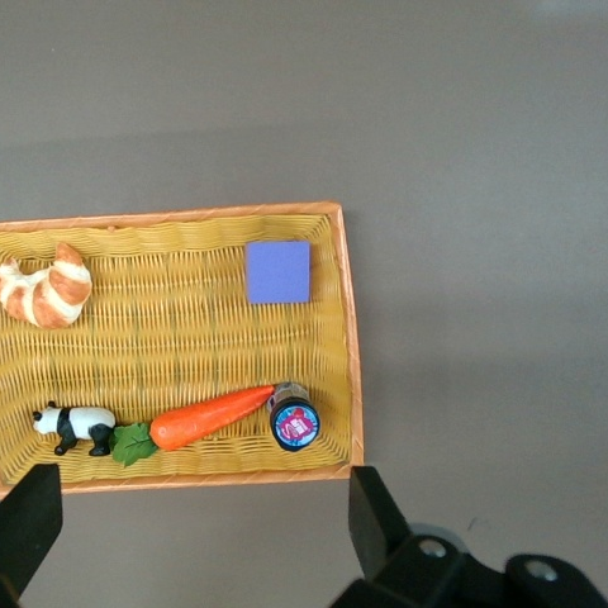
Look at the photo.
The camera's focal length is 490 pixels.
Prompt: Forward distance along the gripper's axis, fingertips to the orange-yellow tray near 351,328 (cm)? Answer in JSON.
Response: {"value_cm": 32.4}

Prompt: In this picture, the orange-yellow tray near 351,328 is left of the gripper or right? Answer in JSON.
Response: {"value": "right"}

